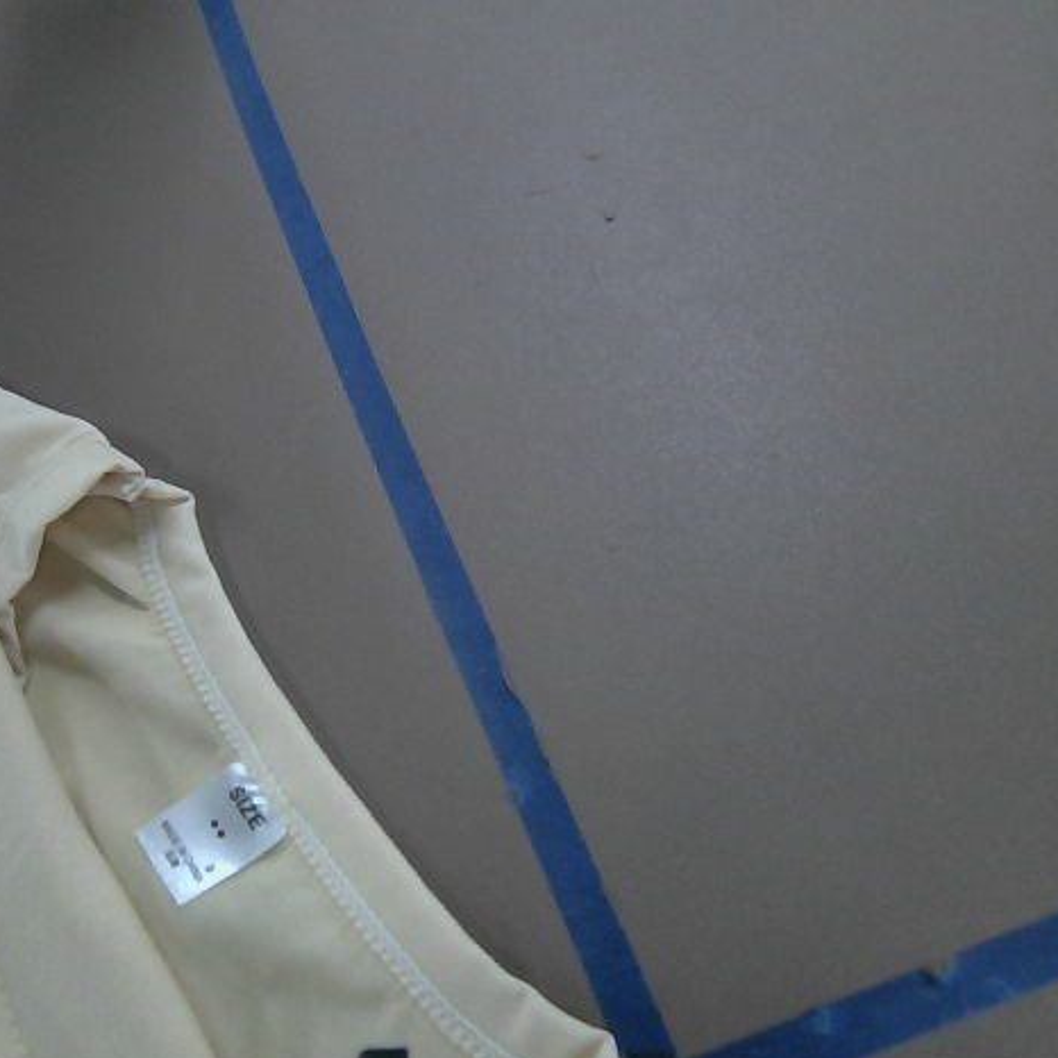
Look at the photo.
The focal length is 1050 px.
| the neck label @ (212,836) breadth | 2.7 cm |
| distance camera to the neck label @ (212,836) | 22.4 cm |
